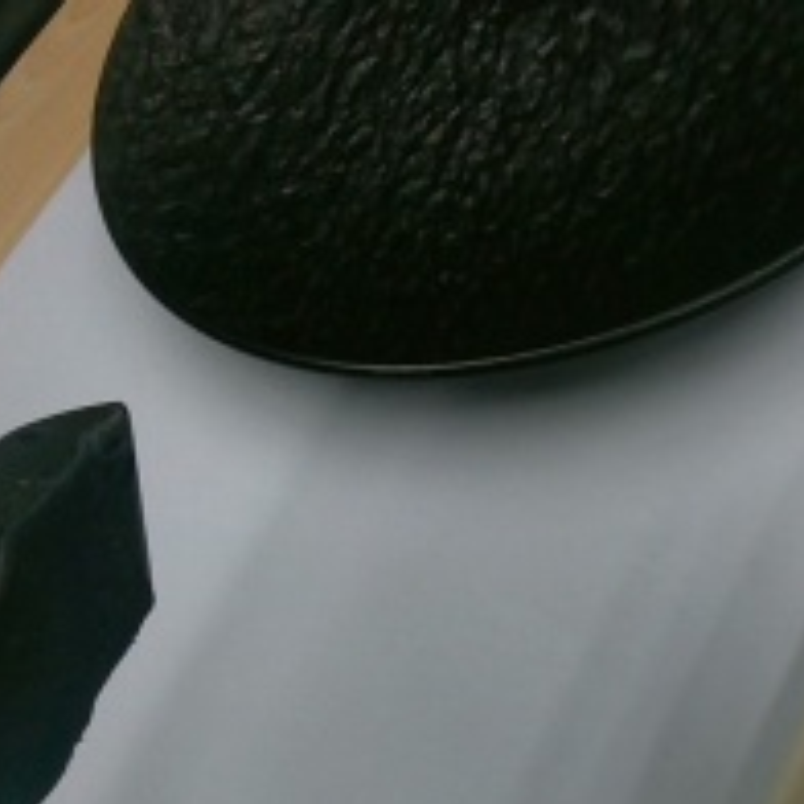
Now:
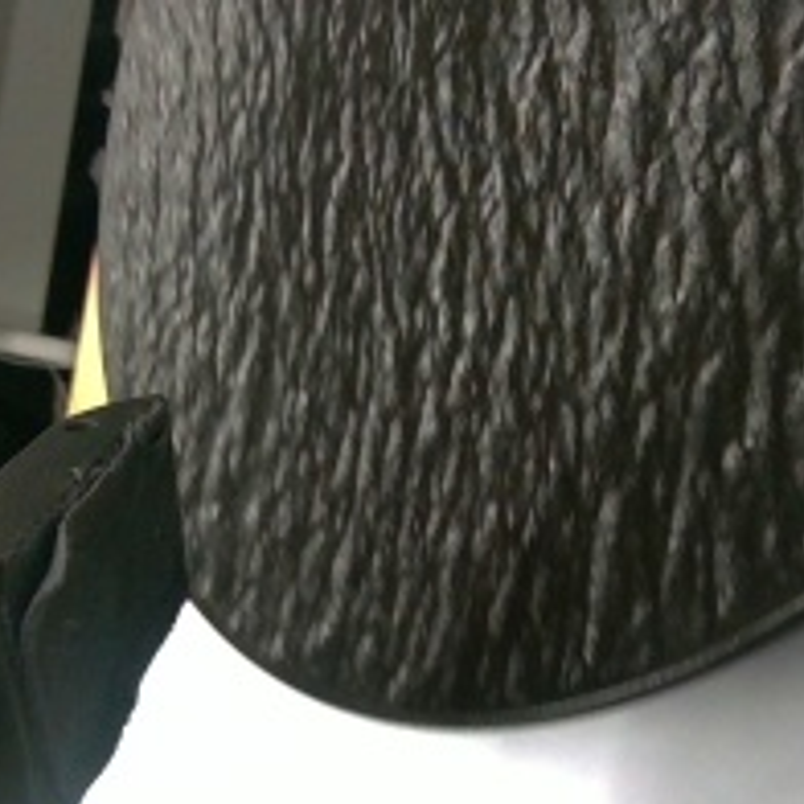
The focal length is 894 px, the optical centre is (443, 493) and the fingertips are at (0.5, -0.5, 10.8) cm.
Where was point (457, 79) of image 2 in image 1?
[483, 40]
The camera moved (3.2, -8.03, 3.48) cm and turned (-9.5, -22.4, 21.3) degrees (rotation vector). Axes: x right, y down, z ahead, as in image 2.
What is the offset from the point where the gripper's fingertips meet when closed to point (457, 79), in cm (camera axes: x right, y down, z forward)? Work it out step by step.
In image 1: (483, 40)
Lens distortion: small
Without the rotation = (483, 40) rotated by (9.5, 22.4, -21.3) degrees = (637, -251)
Disparity in y = -251 − 79 = -330 px
Pixels from centre = -251 − 493 = -744 px
Depth = (focal length × move down − pixels from centre × move ahead) / disparity = (894 × (-8.03) − (-744) × 3.48) / (-330) = (-7178.82 − (-2589.12)) / (-330) = -4589.7 / (-330) = 13.9 cm
Right of the camera = (x − centre x) × depth / focal length = (457 − 443) × 13.9 / 894 = 0.2 cm
Down from the camera = (y − centre y) × depth / focal length = (79 − 493) × 13.9 / 894 = -6.4 cm
From the fingertips = (right, down, depth) − fingertips = (0.2, -6.4, 13.9) − (0.5, -0.5, 10.8) = (-0.3, -5.9, 3.1) cm
If I closed now, would that point be between the fingertips? no
